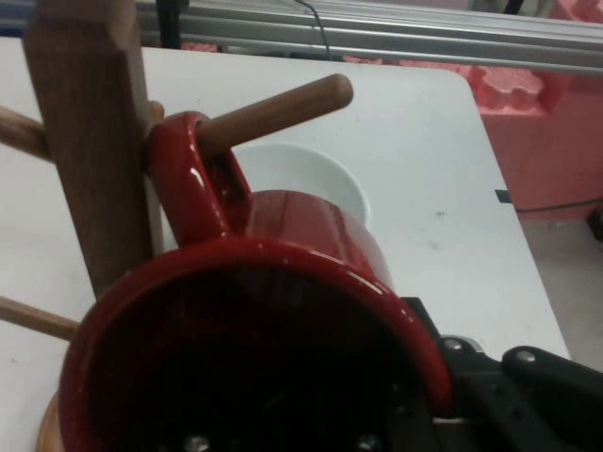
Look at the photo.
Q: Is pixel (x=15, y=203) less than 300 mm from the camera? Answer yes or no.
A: no
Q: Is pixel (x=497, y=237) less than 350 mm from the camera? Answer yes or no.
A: no
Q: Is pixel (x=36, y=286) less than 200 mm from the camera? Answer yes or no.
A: no
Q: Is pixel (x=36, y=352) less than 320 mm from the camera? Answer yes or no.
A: no
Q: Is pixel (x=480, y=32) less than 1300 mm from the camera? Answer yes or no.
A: yes
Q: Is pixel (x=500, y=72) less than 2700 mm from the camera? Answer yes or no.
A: yes
